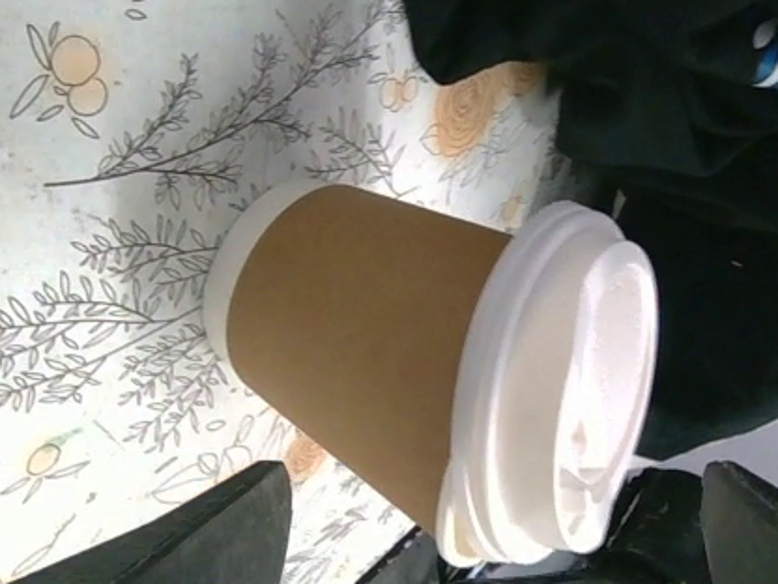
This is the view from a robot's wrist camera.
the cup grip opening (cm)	7.7
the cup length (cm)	12.1
